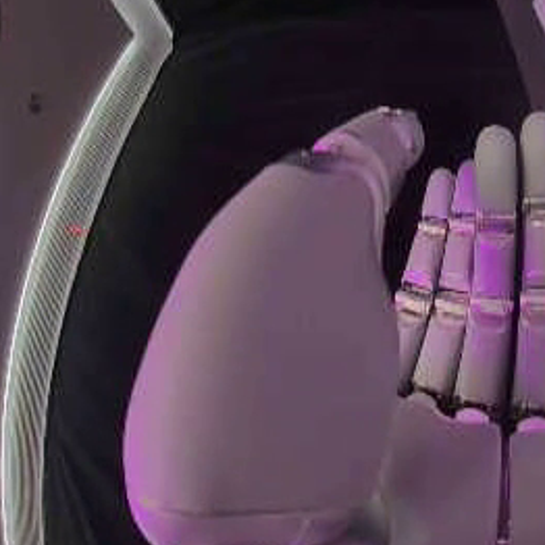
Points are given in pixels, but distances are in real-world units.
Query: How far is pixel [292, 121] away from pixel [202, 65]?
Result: ~2 feet
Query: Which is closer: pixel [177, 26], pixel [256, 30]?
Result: Pixel [256, 30]
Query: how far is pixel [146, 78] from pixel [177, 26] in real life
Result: ~1 foot
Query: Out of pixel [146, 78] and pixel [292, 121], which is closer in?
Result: Pixel [292, 121]
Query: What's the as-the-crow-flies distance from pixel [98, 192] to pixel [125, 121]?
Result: ~1 foot
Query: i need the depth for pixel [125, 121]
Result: ~4 feet
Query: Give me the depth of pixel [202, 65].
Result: ~4 feet
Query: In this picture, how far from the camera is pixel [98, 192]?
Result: ~4 feet
